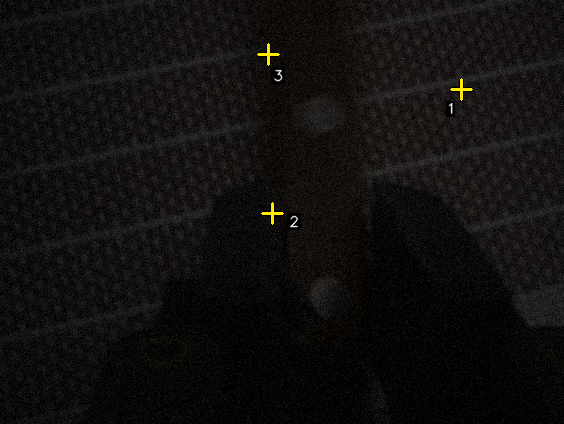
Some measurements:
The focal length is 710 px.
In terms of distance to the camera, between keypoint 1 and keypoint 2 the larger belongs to keypoint 1.
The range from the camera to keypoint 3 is 11.5cm.
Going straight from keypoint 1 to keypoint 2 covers 5.1cm.
